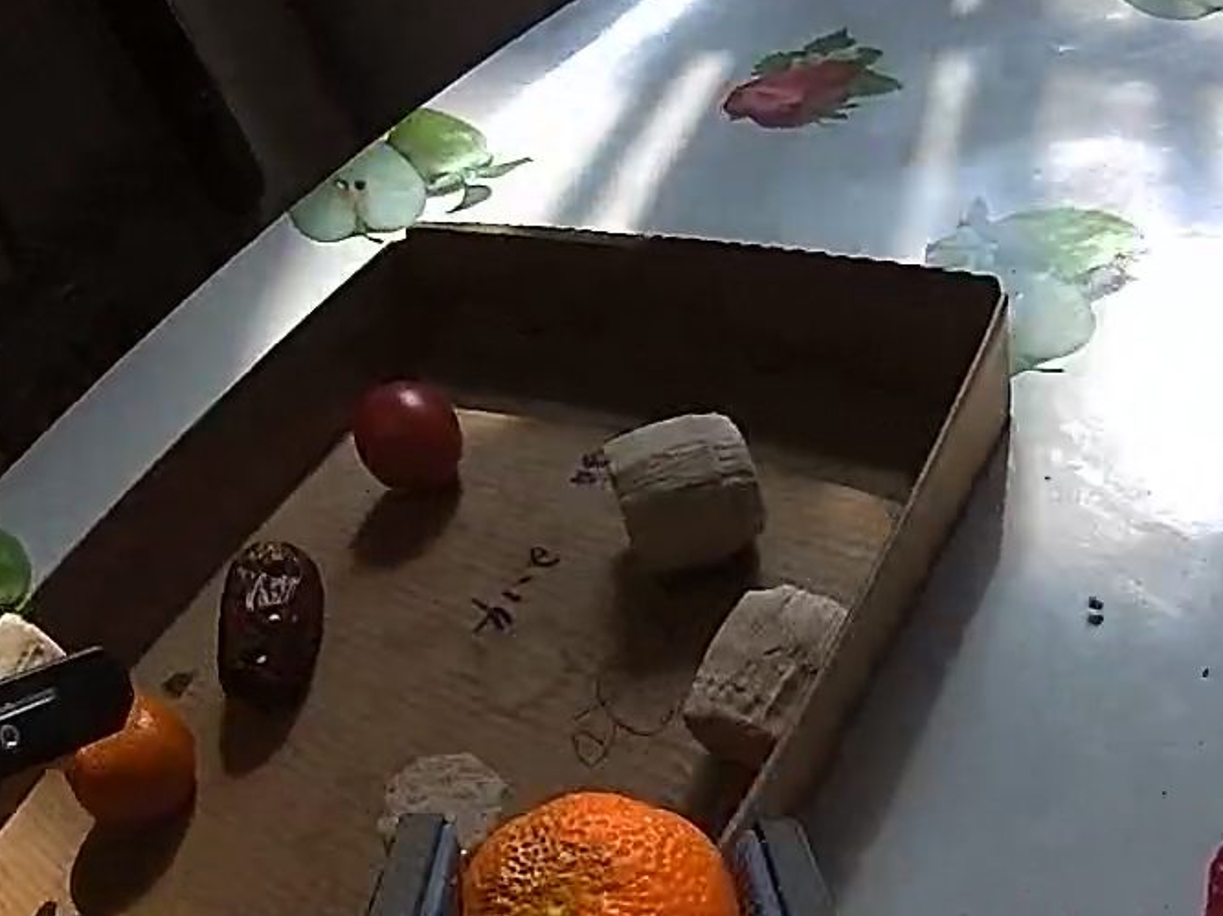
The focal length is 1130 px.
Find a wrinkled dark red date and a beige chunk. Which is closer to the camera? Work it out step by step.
Wrinkled dark red date: pixel (272, 606), depth ≈ 26.7 cm
Beige chunk: pixel (762, 665), depth ≈ 20.6 cm
Depths: 20.6 < 26.7
Answer: beige chunk
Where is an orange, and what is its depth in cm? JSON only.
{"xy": [599, 913], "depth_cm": 10.8}
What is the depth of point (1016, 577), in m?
0.231
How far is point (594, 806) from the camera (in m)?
0.120
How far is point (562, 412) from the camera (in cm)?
31.7
